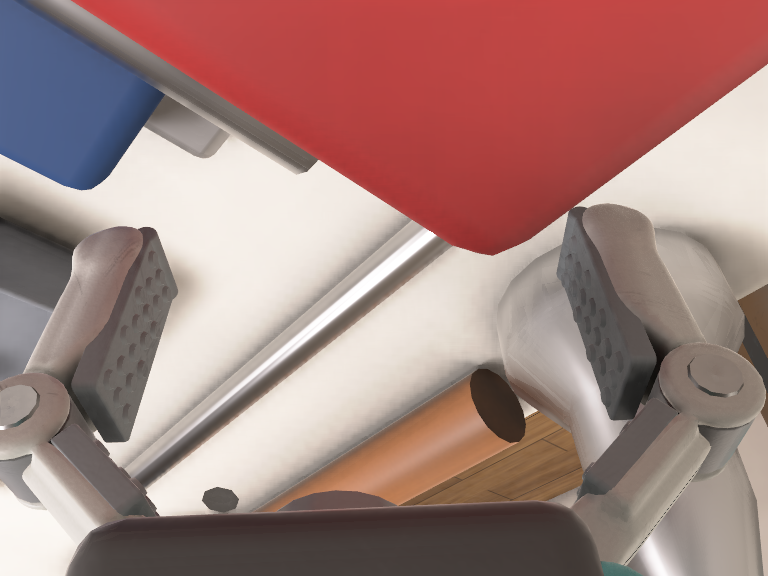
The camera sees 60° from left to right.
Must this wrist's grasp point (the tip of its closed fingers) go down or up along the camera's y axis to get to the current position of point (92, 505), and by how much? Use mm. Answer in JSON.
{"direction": "down", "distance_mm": 33}

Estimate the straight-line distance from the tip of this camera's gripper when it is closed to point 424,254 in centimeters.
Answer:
10.8

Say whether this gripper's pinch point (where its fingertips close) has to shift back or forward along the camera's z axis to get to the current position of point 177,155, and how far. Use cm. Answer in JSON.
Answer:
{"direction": "forward", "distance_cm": 9.2}

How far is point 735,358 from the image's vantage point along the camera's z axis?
3.48 inches

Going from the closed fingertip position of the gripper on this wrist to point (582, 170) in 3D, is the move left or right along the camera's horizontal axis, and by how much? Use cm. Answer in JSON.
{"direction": "right", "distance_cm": 2.5}

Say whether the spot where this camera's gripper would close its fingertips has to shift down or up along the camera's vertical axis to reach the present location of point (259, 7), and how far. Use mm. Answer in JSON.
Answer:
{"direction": "up", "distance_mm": 17}

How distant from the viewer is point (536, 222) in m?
0.077

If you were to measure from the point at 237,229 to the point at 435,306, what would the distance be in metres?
0.085

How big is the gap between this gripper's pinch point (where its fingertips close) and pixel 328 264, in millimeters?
132

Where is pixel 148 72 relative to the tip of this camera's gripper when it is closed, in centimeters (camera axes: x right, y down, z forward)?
(-4.2, -3.4, 0.8)

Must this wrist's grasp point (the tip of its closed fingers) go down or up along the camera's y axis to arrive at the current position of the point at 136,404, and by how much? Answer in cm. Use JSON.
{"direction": "down", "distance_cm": 2.6}

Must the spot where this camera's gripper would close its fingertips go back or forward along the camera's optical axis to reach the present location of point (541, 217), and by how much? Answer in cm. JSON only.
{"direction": "back", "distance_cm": 4.3}

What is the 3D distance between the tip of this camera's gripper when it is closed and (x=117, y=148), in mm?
73

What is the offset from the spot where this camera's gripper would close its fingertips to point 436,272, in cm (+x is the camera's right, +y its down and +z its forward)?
(2.4, 0.2, 13.6)

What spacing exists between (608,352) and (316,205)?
0.148m

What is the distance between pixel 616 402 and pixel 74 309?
0.082 m

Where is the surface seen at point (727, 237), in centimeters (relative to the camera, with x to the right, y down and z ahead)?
(12.7, -1.9, 24.7)

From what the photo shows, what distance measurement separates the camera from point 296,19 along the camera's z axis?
0.058 m

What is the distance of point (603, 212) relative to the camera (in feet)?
0.361

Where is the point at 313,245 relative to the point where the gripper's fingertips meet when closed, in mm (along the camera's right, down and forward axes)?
(-22, -8, 123)
